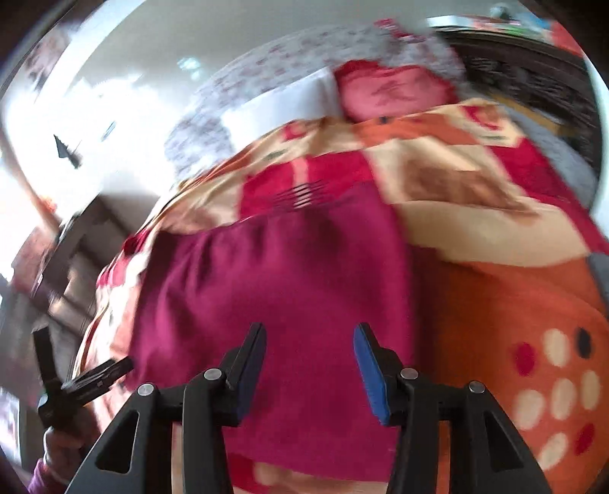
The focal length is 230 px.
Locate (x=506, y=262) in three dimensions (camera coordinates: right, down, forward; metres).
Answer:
(0.204, -0.008, 0.174)

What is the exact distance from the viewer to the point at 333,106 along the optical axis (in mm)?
628

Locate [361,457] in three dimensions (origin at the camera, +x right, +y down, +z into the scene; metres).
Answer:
(0.041, 0.137, 0.128)

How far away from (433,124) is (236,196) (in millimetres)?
437

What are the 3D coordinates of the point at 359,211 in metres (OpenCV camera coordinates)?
(0.055, -0.060, 0.233)

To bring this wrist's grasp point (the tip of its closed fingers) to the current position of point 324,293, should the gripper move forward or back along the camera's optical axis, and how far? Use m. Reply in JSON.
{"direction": "forward", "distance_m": 0.080}

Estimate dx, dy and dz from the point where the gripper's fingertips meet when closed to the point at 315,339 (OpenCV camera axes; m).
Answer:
(0.007, 0.022, 0.065)

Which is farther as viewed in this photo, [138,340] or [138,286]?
[138,286]

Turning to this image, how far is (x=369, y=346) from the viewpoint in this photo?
0.310 ft

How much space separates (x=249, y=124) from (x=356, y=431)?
2.734 feet

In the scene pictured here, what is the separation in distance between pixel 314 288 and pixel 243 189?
31.6cm

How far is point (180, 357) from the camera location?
230 millimetres

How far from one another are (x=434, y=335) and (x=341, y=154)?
13.53 inches

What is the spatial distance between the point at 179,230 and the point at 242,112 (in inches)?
20.75

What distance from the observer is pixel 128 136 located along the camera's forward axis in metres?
0.963

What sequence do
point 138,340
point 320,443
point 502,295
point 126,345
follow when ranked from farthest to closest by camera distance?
point 126,345 > point 138,340 > point 502,295 > point 320,443

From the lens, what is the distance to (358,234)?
0.222 meters

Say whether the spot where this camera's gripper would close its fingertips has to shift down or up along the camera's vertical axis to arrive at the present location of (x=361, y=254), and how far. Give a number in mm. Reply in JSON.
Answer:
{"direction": "up", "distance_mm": 51}

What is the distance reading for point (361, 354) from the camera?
101mm

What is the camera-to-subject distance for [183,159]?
82.7 centimetres

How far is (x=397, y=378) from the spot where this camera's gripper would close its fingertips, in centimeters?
6.4

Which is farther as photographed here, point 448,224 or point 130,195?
point 130,195

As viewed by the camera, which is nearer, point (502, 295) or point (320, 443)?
point (320, 443)

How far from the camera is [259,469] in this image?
5.77 inches

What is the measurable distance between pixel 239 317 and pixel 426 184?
30.1cm

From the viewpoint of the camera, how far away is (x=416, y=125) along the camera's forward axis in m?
0.368

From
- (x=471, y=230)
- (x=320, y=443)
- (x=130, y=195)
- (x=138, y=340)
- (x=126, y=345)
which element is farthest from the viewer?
(x=130, y=195)
